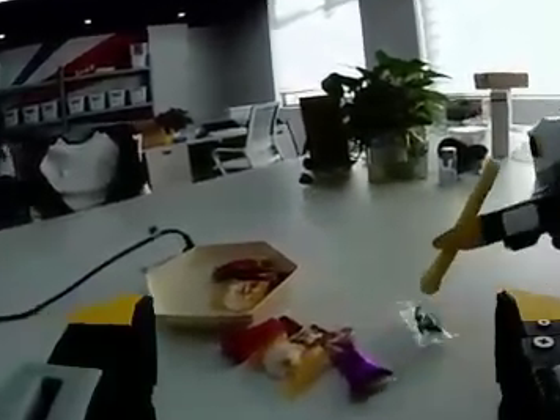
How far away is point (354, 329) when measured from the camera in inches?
13.16

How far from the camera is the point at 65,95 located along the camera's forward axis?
3800 mm

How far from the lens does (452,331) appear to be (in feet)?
0.95

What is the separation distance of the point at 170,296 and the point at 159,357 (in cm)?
11.6

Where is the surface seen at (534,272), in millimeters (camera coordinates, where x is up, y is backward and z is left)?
(-98, -329, -317)

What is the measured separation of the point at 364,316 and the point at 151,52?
5.05 m

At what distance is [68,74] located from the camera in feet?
12.57

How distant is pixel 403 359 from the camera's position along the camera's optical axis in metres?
0.27

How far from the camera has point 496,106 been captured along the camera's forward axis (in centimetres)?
87.0

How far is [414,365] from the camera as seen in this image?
0.865ft

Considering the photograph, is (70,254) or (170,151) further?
(170,151)

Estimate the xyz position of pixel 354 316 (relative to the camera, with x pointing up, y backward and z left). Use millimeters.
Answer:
(-123, -355, -80)

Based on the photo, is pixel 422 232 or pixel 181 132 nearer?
pixel 422 232

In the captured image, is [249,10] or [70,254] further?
[249,10]

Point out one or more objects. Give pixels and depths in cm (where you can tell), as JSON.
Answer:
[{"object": "paper tray", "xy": [221, 285]}, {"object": "clear-wrapped candy", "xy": [425, 323]}, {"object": "bench", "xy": [334, 235], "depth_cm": 57.9}]

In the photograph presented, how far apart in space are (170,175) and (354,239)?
8.135 feet

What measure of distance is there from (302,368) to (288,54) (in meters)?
4.00

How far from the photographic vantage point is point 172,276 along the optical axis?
1.519 feet
